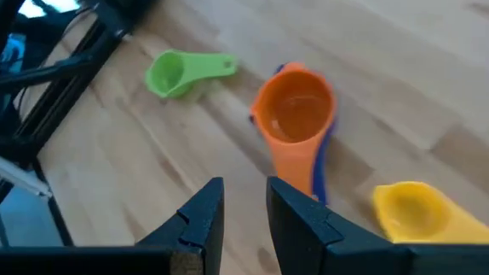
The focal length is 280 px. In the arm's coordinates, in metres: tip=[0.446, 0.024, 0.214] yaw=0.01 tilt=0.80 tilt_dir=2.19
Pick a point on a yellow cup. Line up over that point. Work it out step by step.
Yellow cup: pixel (409, 210)
Spot straight below the gripper: (335, 206)
Offset right in the image ≈ 0.065 m
Offset up in the image ≈ -0.006 m
Image right, in the arm's axes = (cos(yaw), sin(yaw)) = (cos(0.01), sin(0.01)) = (1.000, 0.010)
Image up, in the arm's axes = (-sin(yaw), cos(yaw)) = (-0.010, 1.000)
Move = offset right * image right + offset up * image up = 0.065 * (1.000, 0.010) + (-0.006) * (-0.010, 1.000) = (0.065, -0.005) m
Goal = tip + move = (0.446, 0.024) + (0.065, -0.005) = (0.511, 0.019) m
Distance to move = sqrt(0.065^2 + (-0.005)^2) = 0.065 m
Already lined up (within 0.02 m)? 0.065 >= 0.02, so no
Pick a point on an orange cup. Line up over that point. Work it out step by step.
Orange cup: pixel (293, 114)
Spot straight below the gripper: (335, 206)
Offset right in the image ≈ -0.034 m
Offset up in the image ≈ 0.103 m
Image right, in the arm's axes = (cos(yaw), sin(yaw)) = (cos(0.01), sin(0.01)) = (1.000, 0.010)
Image up, in the arm's axes = (-sin(yaw), cos(yaw)) = (-0.010, 1.000)
Move = offset right * image right + offset up * image up = -0.034 * (1.000, 0.010) + 0.103 * (-0.010, 1.000) = (-0.035, 0.103) m
Goal = tip + move = (0.446, 0.024) + (-0.035, 0.103) = (0.411, 0.127) m
Distance to move = sqrt((-0.035)^2 + 0.103^2) = 0.109 m
Already lined up (within 0.02 m)? 0.109 >= 0.02, so no
